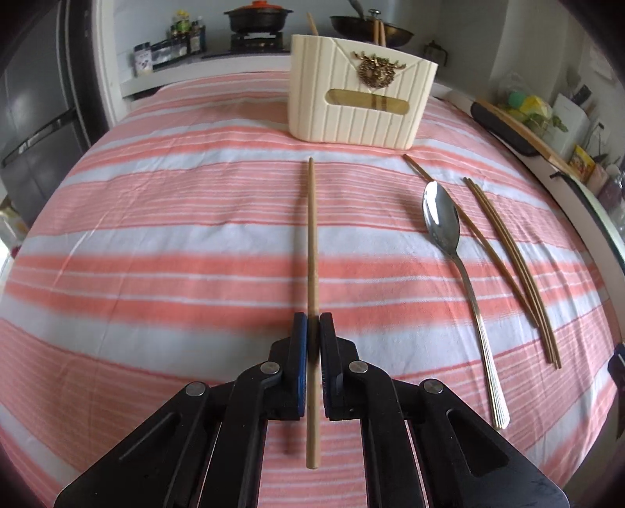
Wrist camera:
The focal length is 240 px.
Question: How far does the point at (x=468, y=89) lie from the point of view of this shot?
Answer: 657 mm

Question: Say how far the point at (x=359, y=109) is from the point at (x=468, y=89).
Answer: 931 mm

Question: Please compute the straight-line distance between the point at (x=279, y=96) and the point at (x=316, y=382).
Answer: 423 mm

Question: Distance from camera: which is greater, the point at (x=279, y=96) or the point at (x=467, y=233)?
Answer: the point at (x=279, y=96)

